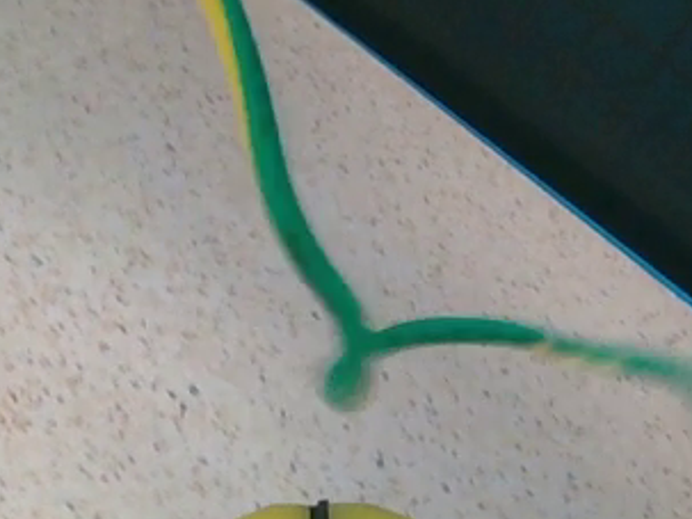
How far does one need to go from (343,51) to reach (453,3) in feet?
0.230

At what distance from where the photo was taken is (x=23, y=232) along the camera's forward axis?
0.363 metres

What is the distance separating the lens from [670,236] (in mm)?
512

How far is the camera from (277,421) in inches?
13.75

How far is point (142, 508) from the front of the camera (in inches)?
12.11

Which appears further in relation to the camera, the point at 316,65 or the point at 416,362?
the point at 316,65

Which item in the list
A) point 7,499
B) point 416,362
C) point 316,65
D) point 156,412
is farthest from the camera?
point 316,65

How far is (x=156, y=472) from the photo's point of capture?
31.8cm

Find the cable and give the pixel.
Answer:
(238, 97)

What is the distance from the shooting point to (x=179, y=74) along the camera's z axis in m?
0.463

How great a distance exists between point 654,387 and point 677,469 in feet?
0.143

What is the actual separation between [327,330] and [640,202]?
0.224 meters

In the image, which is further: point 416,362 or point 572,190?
point 572,190

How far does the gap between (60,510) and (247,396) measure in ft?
0.278

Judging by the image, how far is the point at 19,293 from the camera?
1.127 feet

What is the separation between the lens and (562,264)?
0.475 metres

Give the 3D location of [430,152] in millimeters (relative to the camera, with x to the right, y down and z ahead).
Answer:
(47, -60, 497)

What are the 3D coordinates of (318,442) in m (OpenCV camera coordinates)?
(-0.011, 0.071, 0.351)
